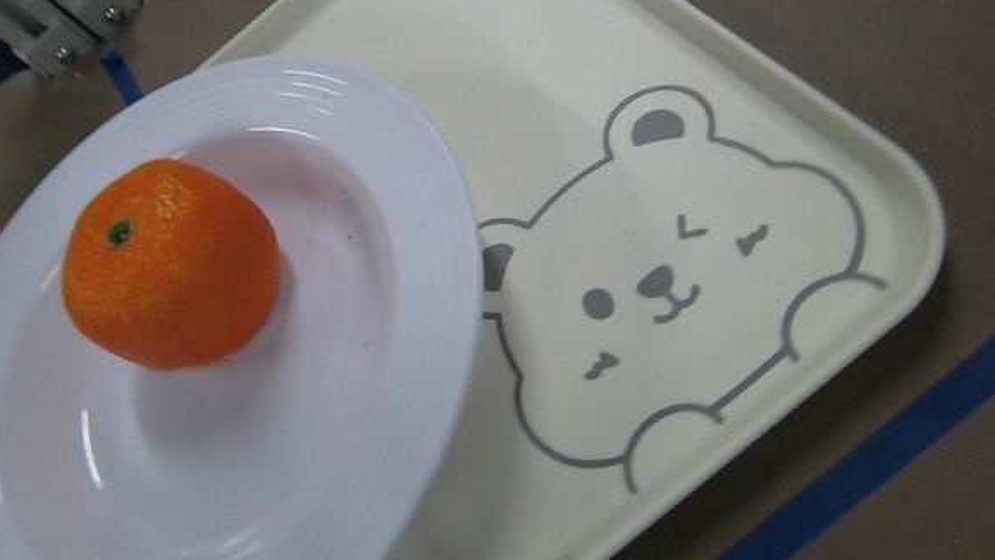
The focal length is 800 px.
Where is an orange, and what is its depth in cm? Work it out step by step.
Location: (171, 267)
Endpoints: (74, 227), (270, 306)
Apparent size = √((270 - 74)² + (306 - 227)²) = 211 px
Actual size ≈ 6.8 cm
Depth = focal length × actual size / apparent size = 800 × 6.8 / 211 = 25.8 cm
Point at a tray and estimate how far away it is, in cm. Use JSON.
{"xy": [706, 236], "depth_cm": 23.8}
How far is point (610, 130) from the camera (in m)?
0.268
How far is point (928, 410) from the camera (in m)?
0.198
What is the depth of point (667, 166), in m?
0.254
